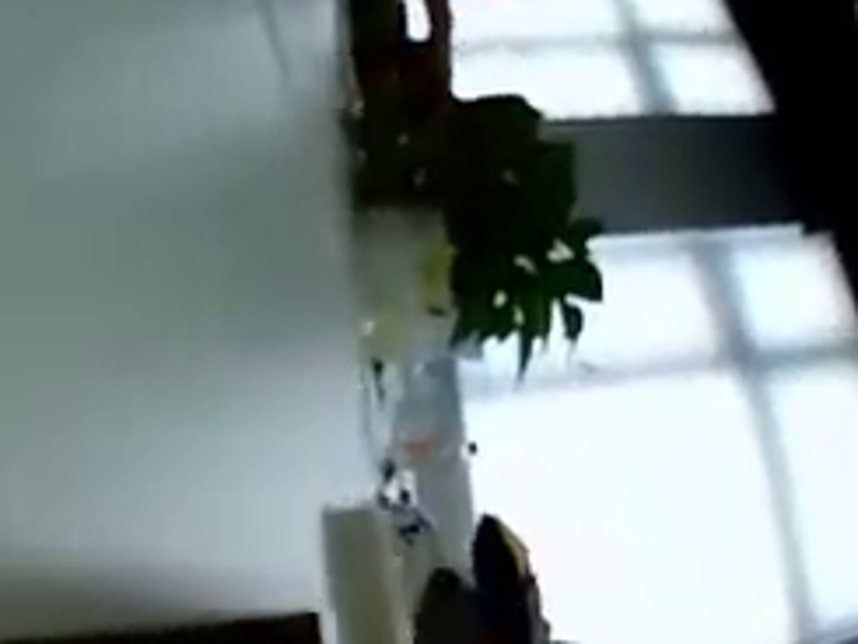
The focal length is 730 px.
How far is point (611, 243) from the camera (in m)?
2.914
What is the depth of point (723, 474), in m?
2.603
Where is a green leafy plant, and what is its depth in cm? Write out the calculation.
Position in the image: (478, 159)
Endpoints: (427, 115), (578, 339)
Size in pixels = √((578 - 427)² + (339 - 115)²) = 270 px
True size ≈ 40.9 cm
Distance = focal length · true size / size in pixels = 730 · 40.9 / 270 = 110.6 cm
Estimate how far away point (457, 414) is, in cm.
260.9
